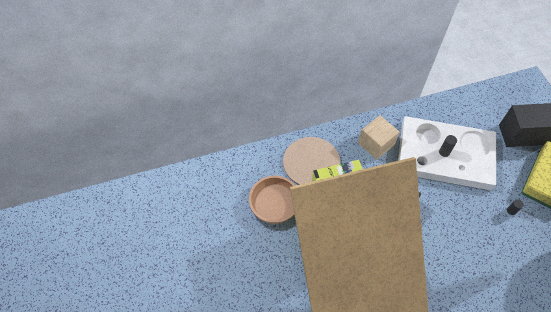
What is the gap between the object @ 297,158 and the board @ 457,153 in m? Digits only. 0.091
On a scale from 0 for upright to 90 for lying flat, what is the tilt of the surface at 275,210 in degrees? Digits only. 90
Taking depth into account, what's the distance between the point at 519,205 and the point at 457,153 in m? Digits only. 0.120
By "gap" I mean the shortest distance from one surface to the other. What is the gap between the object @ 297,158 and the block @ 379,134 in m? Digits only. 0.040
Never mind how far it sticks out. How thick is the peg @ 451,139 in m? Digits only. 0.018
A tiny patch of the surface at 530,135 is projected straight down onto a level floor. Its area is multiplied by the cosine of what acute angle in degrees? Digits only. 90
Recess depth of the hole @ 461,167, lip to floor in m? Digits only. 0.006
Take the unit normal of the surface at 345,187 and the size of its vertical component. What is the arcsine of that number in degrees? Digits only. 41
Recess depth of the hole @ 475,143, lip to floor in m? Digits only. 0.004
